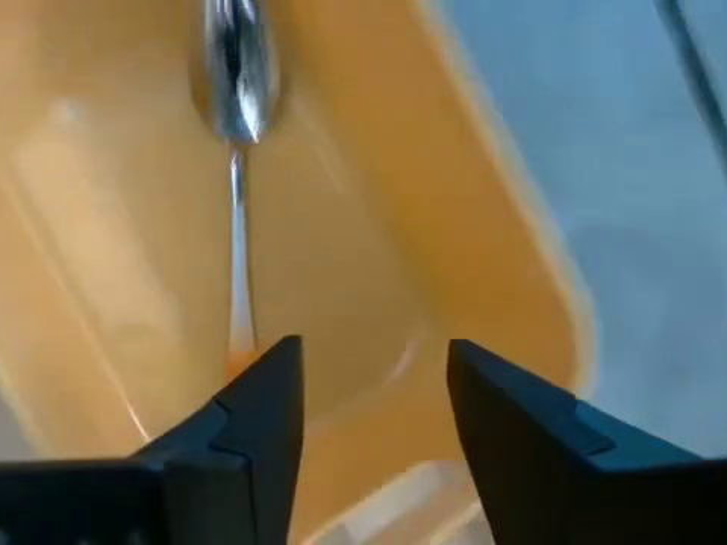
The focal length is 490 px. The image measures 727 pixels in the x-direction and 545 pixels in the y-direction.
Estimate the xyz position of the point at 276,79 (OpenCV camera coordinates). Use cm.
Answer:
(-3.2, -7.2, 18.1)

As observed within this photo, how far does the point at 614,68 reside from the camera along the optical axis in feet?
0.817

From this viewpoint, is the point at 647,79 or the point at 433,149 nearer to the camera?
the point at 433,149

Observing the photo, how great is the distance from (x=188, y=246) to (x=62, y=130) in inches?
2.37

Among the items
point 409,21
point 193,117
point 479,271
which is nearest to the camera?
point 409,21

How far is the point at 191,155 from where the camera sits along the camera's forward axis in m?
0.184

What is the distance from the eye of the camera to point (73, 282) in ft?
0.556

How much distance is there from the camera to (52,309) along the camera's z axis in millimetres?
168

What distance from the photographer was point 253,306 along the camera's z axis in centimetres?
18.6

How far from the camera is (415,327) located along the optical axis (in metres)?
0.198

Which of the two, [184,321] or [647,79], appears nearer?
[184,321]

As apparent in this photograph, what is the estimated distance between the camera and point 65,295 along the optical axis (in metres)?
0.169

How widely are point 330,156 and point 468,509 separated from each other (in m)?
0.133

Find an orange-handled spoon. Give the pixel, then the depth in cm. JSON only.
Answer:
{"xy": [240, 180], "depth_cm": 18.7}

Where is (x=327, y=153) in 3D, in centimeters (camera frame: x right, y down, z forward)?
(-1.4, -4.7, 19.6)

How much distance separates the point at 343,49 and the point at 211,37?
46 mm

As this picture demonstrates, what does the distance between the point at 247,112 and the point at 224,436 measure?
0.464ft

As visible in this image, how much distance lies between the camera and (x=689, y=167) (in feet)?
0.863
